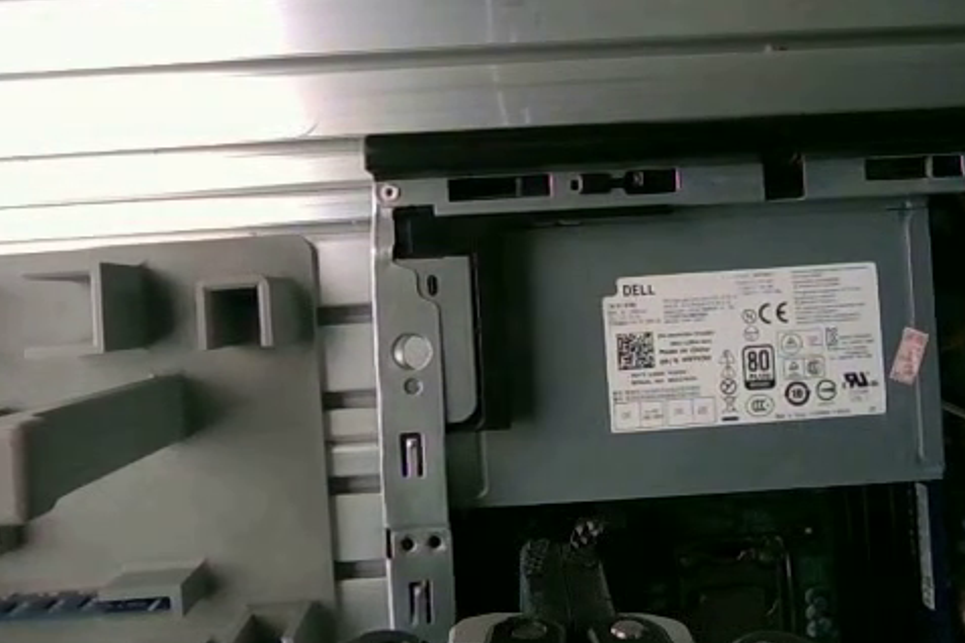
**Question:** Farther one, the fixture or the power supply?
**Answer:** fixture

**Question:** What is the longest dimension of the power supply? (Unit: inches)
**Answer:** 5.3

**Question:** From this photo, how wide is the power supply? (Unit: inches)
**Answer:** 3.2

